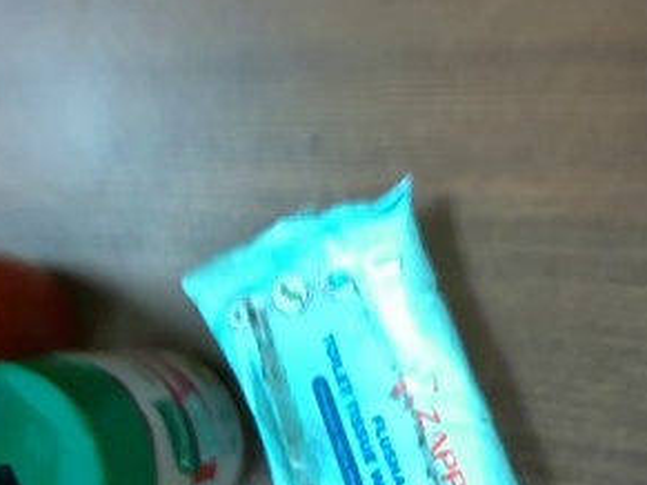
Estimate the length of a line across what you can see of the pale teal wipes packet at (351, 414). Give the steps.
True span ≈ 6.5 cm
Opposite edges: (265, 446), (469, 371)
Span in pixels = √((469 - 265)² + (446 - 371)²) = 217 px
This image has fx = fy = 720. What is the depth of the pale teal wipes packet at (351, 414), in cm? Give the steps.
Depth = focal length · true span / span in pixels = 720 · 6.5 / 217 = 21.6 cm
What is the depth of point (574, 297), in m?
0.232
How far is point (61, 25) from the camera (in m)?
0.296
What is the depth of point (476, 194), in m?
0.244
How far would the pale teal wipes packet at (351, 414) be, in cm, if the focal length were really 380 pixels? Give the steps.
Depth = focal length · true span / span in pixels = 380 · 6.5 / 217 = 11.4 cm
